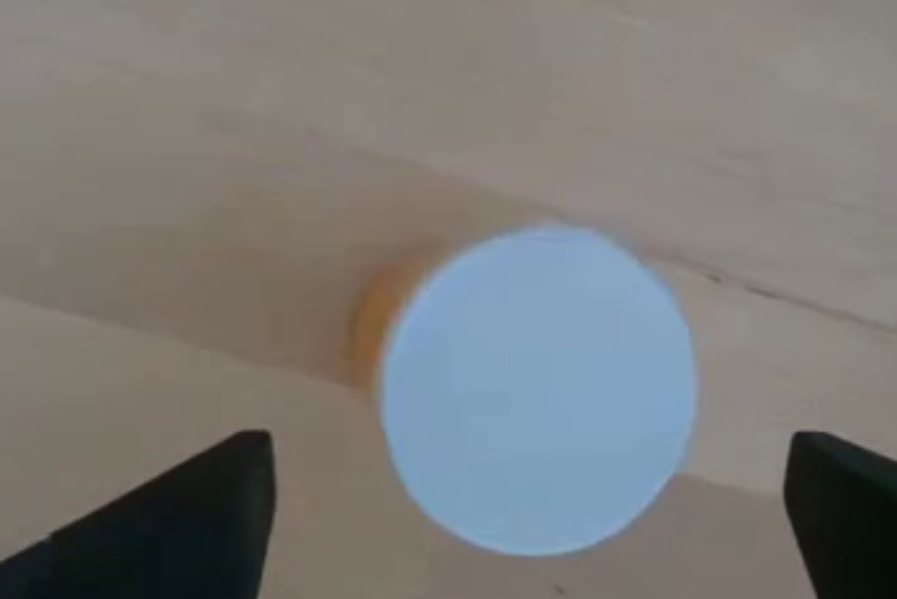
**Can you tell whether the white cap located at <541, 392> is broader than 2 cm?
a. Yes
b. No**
a. Yes

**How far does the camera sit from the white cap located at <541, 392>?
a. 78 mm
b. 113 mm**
b. 113 mm

